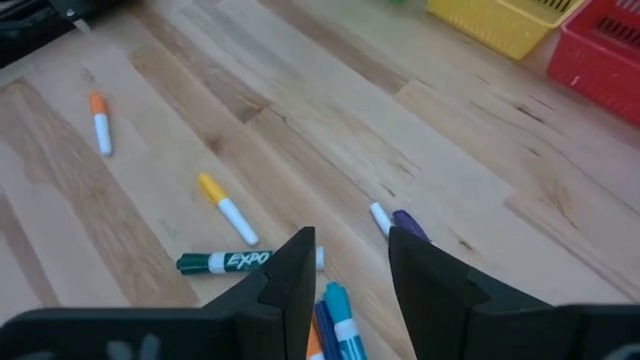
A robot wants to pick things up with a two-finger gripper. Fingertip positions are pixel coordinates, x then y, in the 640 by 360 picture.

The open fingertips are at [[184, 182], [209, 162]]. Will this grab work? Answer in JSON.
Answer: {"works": false, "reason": "slips"}

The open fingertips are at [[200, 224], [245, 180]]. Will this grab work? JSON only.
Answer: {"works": true}

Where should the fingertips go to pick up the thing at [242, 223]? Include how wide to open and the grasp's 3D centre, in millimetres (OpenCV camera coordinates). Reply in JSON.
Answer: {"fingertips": [[211, 221], [243, 192]], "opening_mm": 38, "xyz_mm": [-85, 23, 297]}

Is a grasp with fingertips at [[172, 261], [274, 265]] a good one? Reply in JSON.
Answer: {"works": true}

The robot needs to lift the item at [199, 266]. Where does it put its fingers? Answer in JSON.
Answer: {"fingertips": [[220, 286], [225, 243]]}

